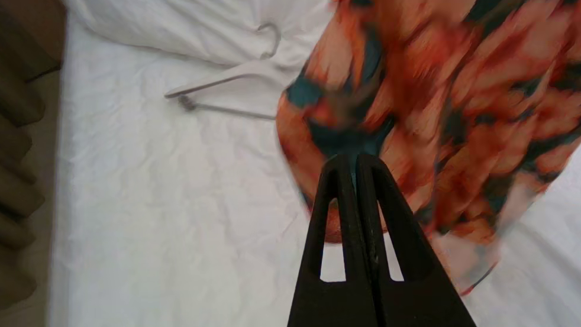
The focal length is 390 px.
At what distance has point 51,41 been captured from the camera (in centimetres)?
189.0

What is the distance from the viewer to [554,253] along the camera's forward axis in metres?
0.663

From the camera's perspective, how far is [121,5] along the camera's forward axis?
3.442ft

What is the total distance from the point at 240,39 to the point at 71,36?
0.580 m

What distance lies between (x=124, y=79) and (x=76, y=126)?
17.7cm

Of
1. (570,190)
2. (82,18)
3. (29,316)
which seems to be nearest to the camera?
(570,190)

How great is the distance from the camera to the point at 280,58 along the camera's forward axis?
0.994m

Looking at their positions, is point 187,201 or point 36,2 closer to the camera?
point 187,201

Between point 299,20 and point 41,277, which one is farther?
point 41,277

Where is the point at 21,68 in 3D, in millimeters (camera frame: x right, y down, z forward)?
(-1223, -433, 1867)

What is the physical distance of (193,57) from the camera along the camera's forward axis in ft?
3.489

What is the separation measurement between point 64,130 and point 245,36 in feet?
1.699

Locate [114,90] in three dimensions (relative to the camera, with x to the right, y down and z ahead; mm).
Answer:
(-464, -194, 1066)

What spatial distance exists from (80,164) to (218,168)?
0.331 meters

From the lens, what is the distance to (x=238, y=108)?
3.211 ft

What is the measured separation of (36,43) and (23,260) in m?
0.980

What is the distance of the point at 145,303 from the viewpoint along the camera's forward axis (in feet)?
2.394

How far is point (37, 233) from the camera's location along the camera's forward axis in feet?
5.275

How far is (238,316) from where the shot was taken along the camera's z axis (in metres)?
0.692

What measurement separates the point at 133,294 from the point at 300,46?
0.681 metres

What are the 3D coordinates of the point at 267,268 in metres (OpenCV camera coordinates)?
(-0.043, 0.202, 0.739)

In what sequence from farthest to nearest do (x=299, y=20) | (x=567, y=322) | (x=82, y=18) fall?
1. (x=82, y=18)
2. (x=299, y=20)
3. (x=567, y=322)

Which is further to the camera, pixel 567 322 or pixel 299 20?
pixel 299 20
